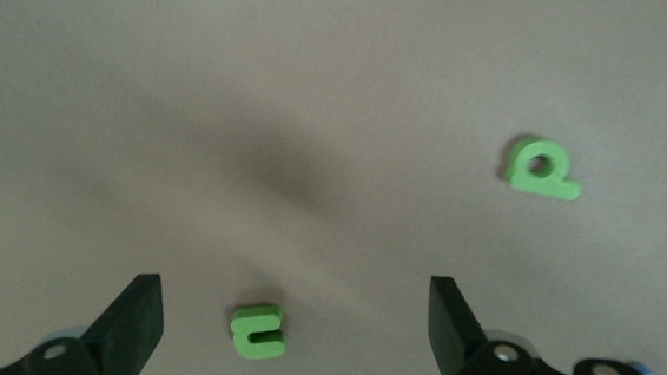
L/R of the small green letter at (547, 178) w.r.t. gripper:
right
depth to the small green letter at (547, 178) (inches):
8.0
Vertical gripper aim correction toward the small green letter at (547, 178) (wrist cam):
up
